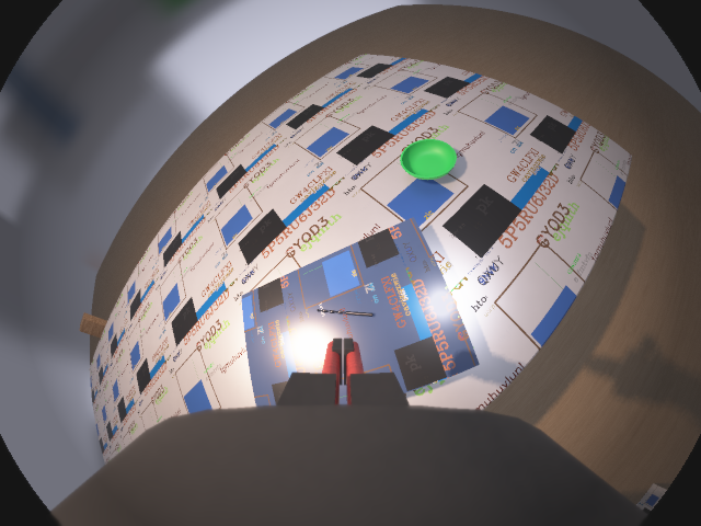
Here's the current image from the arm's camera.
Input: Say whether the arm needs to shift left or right to align with the bowl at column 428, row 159.
Output: Right, that's it.
Input: Quick one: in the hand's frame, is the bowl up or down from the tool line, and how far (inches)? Roughly is fine.
Output: 8 in up relative to the gripper axis.
Input: Is the robot's tool lined up with the book, allowing 0.9 in of error?
Output: No
Input: How far should I advance the hand so its fingertips are level with the bowl (inches)? Roughly is fine.
Output: Still 7 in.
Input: Tell me the end-effector-frame translation to the drill bit. Answer in inches. Roughly is fine.
Output: The move is 0 in right, 0 in up and 4 in forward.
Input: closest to fingertips? the point at column 359, row 199 / the point at column 381, row 306
Output: Should be the point at column 381, row 306.
Input: What vertical jog, in the gripper's frame, puts the fingertips in line with the point at column 198, row 373 (inches)? Roughly is fine.
Output: Should be 5 in down.
